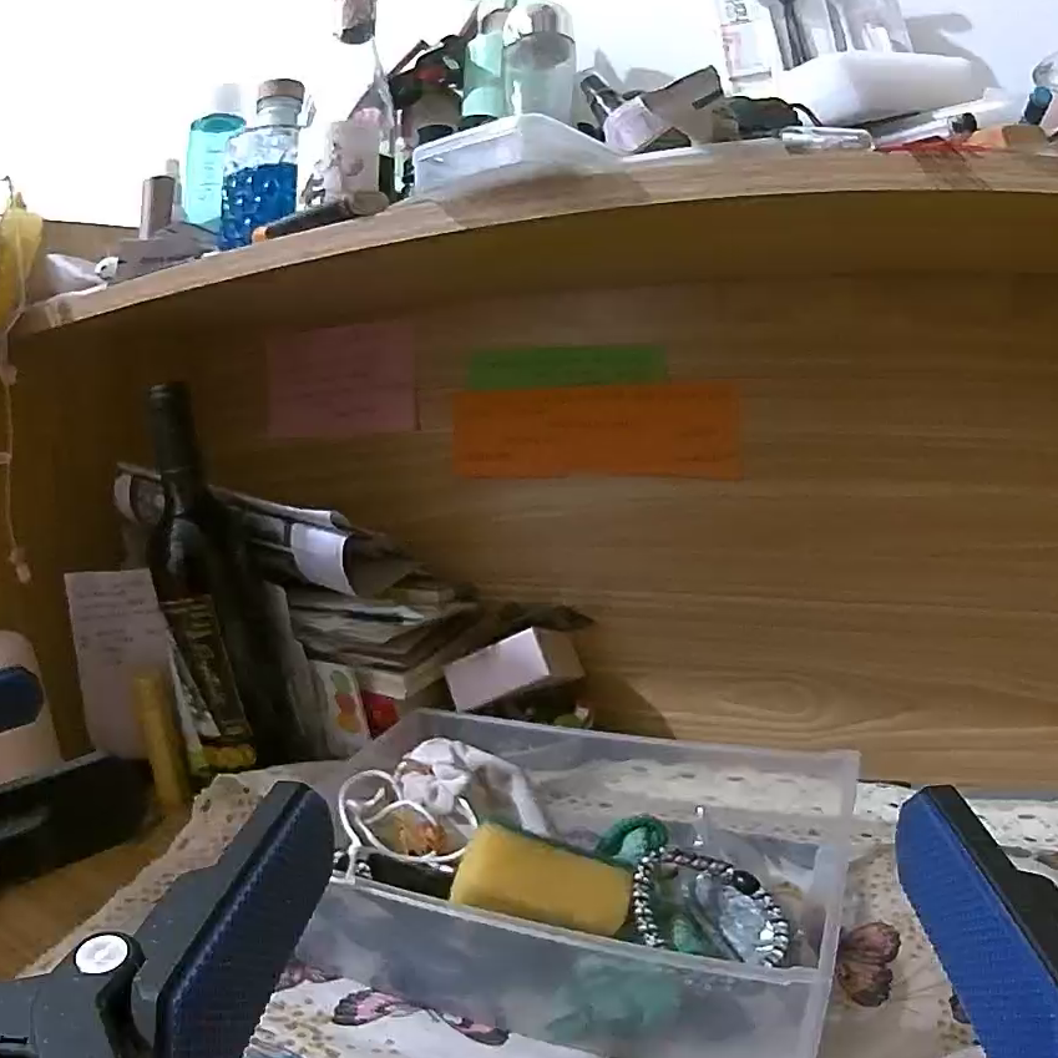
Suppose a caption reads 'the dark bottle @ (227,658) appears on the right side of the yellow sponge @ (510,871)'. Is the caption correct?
no
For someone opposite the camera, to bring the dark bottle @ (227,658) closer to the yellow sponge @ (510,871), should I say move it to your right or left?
left
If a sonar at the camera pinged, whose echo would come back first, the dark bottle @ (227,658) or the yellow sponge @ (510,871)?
the yellow sponge
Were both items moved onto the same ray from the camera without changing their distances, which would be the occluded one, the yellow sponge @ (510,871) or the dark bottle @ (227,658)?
the dark bottle
